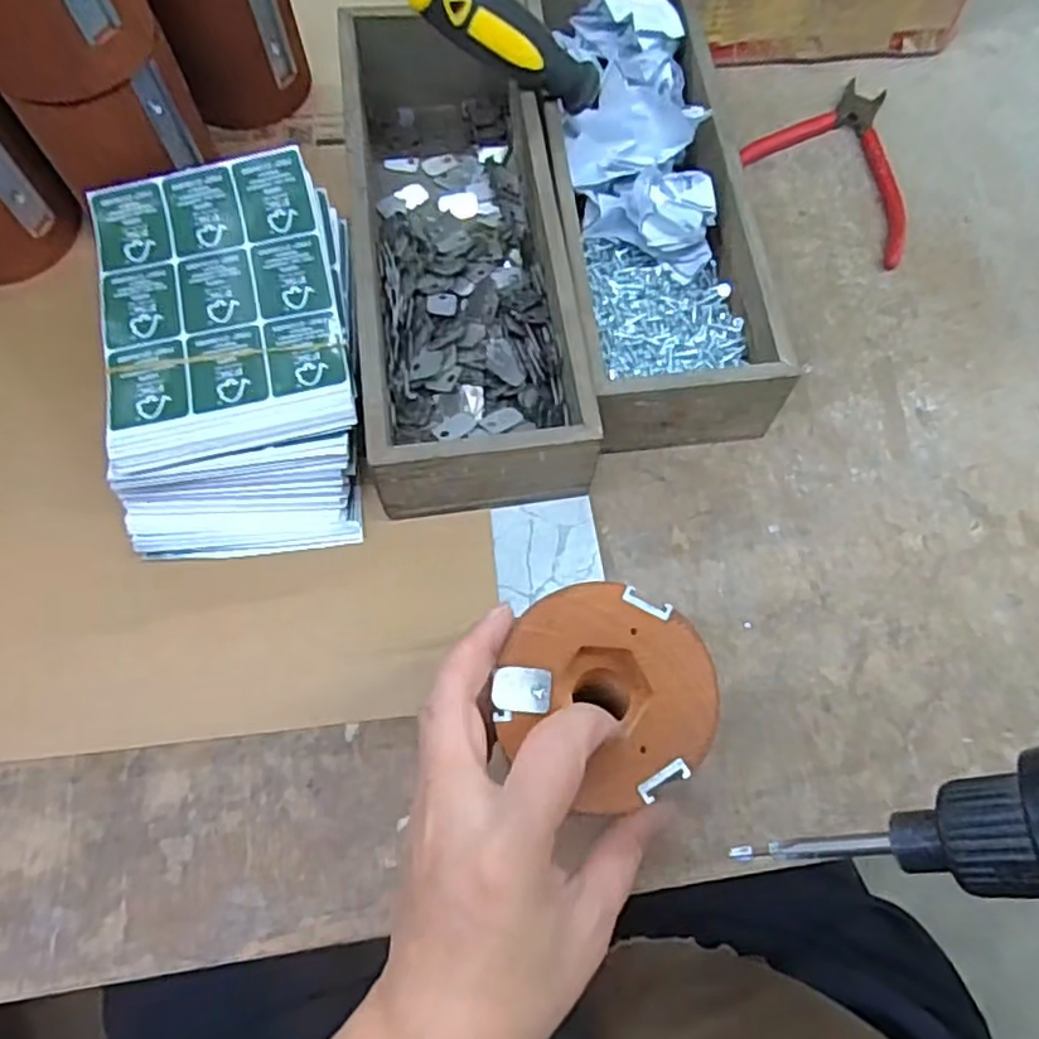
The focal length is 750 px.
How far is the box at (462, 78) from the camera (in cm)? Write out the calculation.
Opposite edges: (407, 9), (446, 513)
Actual size ≈ 27.0 cm
Apparent size = √((446 − 407)² + (513 − 9)²) = 506 px
Distance = focal length × actual size / apparent size = 750 × 27.0 / 506 = 40.0 cm
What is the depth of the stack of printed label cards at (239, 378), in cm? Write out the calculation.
Opposite edges: (212, 162), (242, 557)
Actual size ≈ 19.2 cm
Apparent size = √((242 − 212)² + (557 − 162)²) = 396 px
Distance = focal length × actual size / apparent size = 750 × 19.2 / 396 = 36.4 cm
